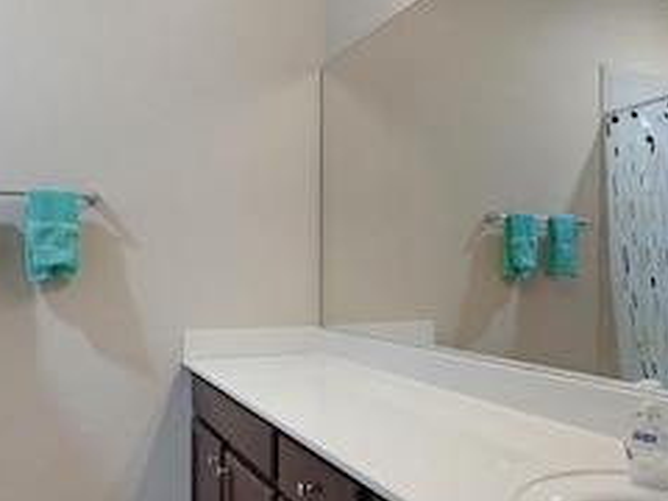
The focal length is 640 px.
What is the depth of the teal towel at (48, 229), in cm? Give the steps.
Endpoints: (52, 188), (50, 282)
True size ≈ 28.9 cm
Apparent size = √((52 - 50)² + (282 - 188)²) = 94 px
Depth = focal length × true size / apparent size = 640 × 28.9 / 94 = 196.8 cm
